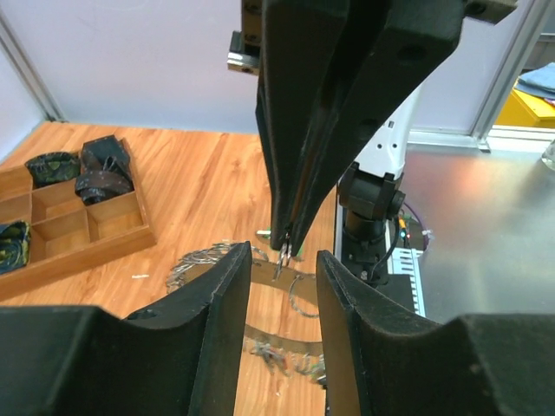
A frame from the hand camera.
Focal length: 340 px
I'm trying to figure out if the spot at pixel (434, 48) or the spot at pixel (201, 88) is closer to the camera. Which? Reply in plain English. -> Between the spot at pixel (201, 88) and the spot at pixel (434, 48), the nearer to the camera turns out to be the spot at pixel (434, 48).
Determine whether the spot at pixel (182, 27) is positioned farther from the camera than the spot at pixel (257, 48). -> Yes.
Looking at this photo, what's the depth of the spot at pixel (247, 55)? Reply in plain English. -> The camera is separated from the spot at pixel (247, 55) by 16.0 centimetres.
Please tell me the depth of the spot at pixel (227, 126) as seen from the camera. Reply in plain English. -> The spot at pixel (227, 126) appears at a camera distance of 81.4 centimetres.
Between the spot at pixel (201, 88) and the spot at pixel (257, 48), what's the distance? Reply in plain English. -> distance from the spot at pixel (201, 88) to the spot at pixel (257, 48) is roughly 64.7 centimetres
What's the distance to the spot at pixel (336, 74) from the camera position? Reply in plain English. -> As far as I can tell, the spot at pixel (336, 74) is 11.1 centimetres from the camera.
how far apart the spot at pixel (336, 74) and the spot at pixel (247, 55)
Reply in plain English. -> The Euclidean distance from the spot at pixel (336, 74) to the spot at pixel (247, 55) measures 6.7 centimetres.
